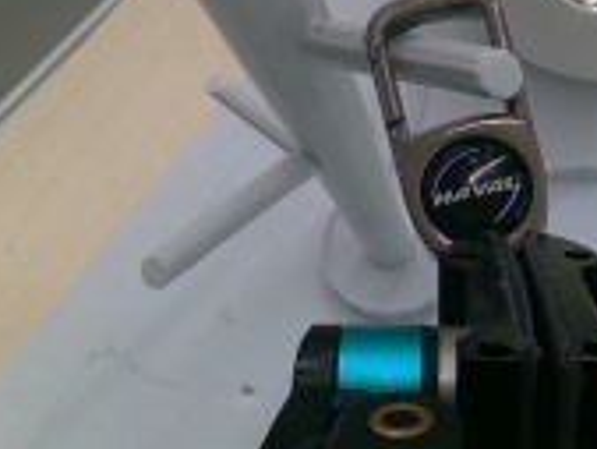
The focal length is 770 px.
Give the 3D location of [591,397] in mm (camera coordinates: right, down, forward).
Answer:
(30, 18, 74)

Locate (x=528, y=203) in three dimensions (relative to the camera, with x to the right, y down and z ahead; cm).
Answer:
(4.4, -0.4, 14.3)

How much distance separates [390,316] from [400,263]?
22mm

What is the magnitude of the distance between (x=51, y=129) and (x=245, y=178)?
0.109 m

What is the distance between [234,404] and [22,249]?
0.428 feet

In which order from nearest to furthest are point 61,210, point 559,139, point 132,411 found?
point 559,139
point 132,411
point 61,210

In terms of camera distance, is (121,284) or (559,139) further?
(121,284)

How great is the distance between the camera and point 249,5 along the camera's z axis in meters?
0.151

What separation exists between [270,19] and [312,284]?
0.602 ft

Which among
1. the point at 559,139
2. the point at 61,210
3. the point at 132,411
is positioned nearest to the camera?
the point at 559,139

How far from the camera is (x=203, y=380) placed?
12.88 inches

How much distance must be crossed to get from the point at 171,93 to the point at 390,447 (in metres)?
0.333

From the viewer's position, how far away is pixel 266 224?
339mm

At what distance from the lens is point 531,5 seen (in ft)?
0.817

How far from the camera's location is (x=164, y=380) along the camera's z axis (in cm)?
33.1

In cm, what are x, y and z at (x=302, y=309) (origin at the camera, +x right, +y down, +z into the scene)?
(0.3, 3.6, 32.5)

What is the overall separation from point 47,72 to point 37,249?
89.7 cm

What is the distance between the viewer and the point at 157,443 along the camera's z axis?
1.063 feet

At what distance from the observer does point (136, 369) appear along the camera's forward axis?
1.098 ft

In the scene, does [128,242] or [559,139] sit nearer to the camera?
[559,139]

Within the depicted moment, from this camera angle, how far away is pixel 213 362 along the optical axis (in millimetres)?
328

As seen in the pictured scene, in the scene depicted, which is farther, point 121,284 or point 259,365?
point 121,284

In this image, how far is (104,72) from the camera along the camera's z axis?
0.399 metres
